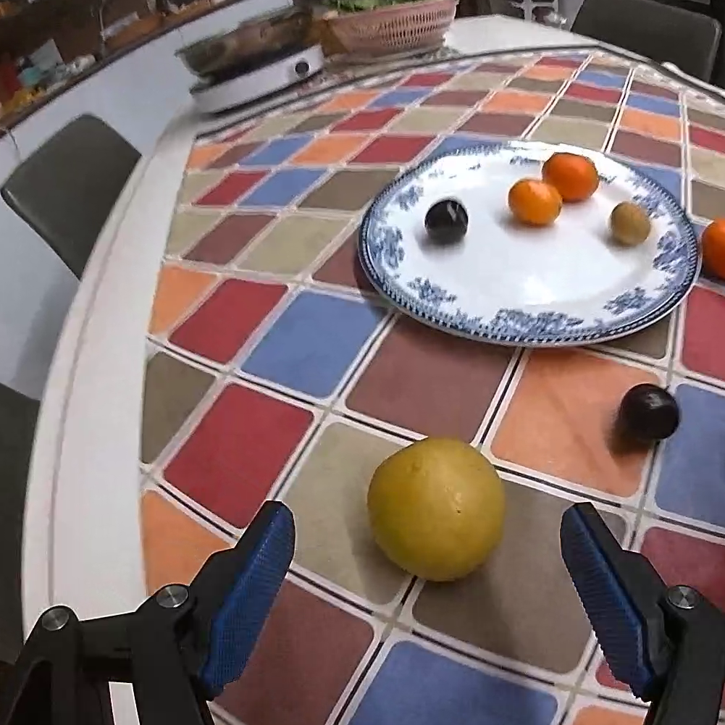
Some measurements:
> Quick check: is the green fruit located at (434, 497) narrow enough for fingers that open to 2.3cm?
no
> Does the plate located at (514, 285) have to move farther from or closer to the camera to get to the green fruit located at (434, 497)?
closer
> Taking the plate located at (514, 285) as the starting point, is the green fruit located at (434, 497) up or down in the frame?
down
